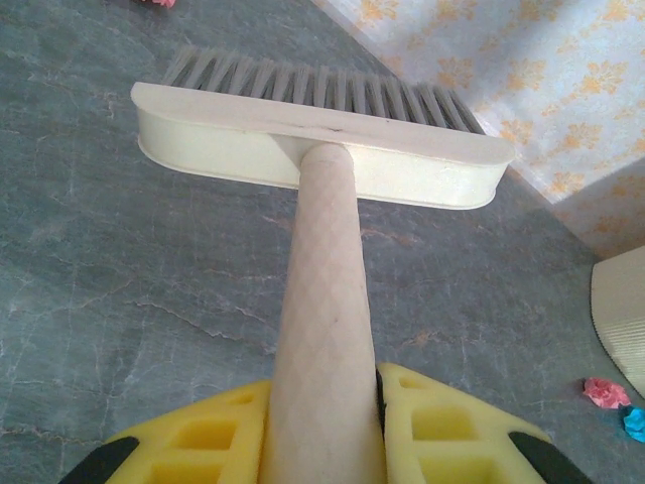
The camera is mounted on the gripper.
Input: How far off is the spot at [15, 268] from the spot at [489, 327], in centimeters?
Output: 42.9
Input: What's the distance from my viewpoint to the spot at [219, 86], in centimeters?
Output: 16.7
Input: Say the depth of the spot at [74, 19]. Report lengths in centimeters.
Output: 28.2
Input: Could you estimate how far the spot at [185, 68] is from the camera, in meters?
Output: 0.171
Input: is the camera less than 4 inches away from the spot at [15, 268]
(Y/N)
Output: N
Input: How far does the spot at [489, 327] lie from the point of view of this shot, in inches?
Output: 17.3
